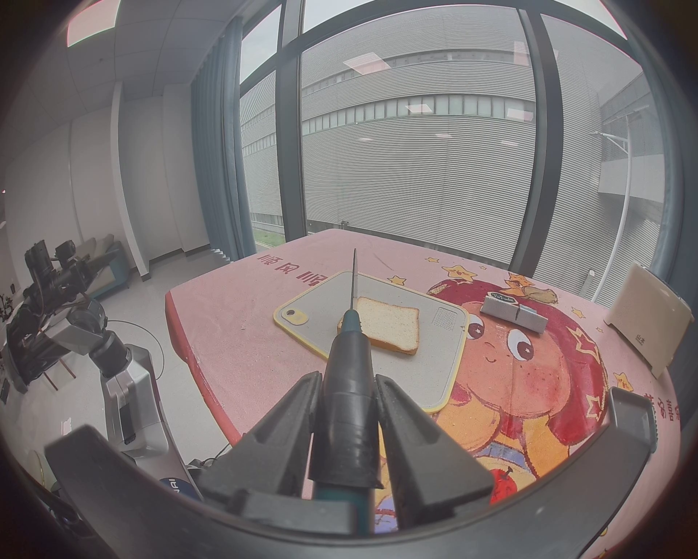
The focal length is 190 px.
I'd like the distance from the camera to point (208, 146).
About 1457 millimeters.
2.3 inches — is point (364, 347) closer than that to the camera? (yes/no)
No.
